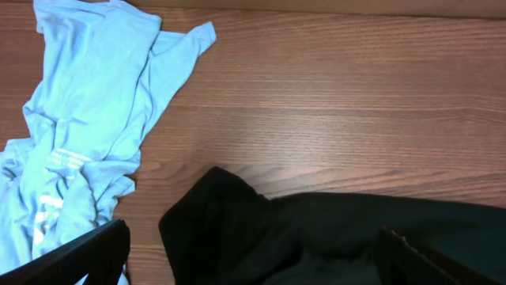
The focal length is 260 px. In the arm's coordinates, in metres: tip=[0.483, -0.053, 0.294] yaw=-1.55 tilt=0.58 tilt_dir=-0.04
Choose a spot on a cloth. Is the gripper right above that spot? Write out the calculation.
Cloth: at (294, 240)
Going straight down, the gripper lands at: (245, 189)
Error right in the image ~ 0.073 m
Error up in the image ~ -0.075 m
Image right, in the arm's axes = (cos(yaw), sin(yaw)) = (cos(-1.55), sin(-1.55)) = (0.021, -1.000)
Image up, in the arm's axes = (-sin(yaw), cos(yaw)) = (1.000, 0.021)
Move = error right * image right + error up * image up = 0.073 * (0.021, -1.000) + (-0.075) * (1.000, 0.021) = (-0.073, -0.075) m
Goal = tip + move = (0.483, -0.053) + (-0.073, -0.075) = (0.410, -0.128) m
Distance to move = sqrt((-0.073)**2 + (-0.075)**2) = 0.105 m
Lined up (within 0.02 m)? 0.105 >= 0.02, so no
